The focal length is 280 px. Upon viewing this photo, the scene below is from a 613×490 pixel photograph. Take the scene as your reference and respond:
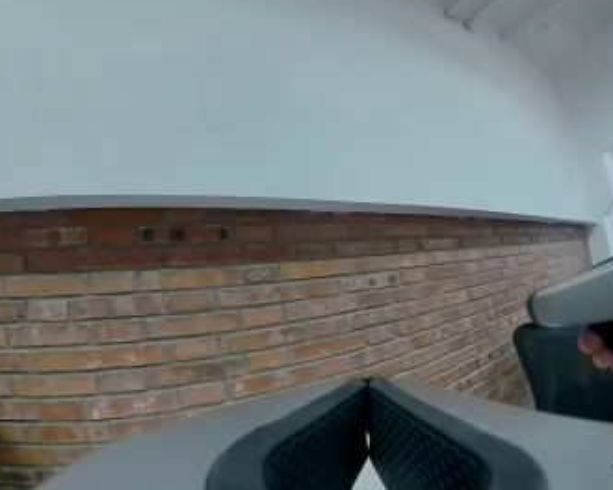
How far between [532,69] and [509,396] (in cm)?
287.4

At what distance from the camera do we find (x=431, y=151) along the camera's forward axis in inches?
37.41

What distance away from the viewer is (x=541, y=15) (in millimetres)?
1463

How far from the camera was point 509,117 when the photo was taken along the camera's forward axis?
133.9cm

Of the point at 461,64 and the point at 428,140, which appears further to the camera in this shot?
the point at 461,64

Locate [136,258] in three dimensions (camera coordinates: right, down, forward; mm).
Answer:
(-429, 33, 680)

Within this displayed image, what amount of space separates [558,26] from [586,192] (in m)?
1.623

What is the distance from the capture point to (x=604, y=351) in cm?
11.9

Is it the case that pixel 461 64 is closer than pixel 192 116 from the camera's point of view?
No

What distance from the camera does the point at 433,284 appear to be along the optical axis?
39.34 inches

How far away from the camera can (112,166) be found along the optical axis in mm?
566

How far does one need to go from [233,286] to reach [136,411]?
39.7cm

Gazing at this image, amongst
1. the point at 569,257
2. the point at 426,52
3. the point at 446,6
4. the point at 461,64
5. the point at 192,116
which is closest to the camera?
the point at 192,116

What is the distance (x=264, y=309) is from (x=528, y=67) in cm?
302.1

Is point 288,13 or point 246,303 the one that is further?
point 288,13

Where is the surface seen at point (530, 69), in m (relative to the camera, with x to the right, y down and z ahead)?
(2.014, -1.716, 1.859)

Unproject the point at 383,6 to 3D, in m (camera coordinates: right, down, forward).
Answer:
(0.314, -1.156, 1.079)

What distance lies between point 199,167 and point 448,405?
67.4 cm

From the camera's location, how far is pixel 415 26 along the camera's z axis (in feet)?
3.745

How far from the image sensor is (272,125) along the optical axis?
72.4 centimetres

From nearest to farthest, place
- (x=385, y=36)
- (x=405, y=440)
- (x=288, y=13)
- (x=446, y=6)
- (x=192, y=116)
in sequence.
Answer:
1. (x=405, y=440)
2. (x=192, y=116)
3. (x=288, y=13)
4. (x=385, y=36)
5. (x=446, y=6)

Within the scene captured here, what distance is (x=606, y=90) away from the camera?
1.660 metres

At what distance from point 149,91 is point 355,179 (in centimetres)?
58.6
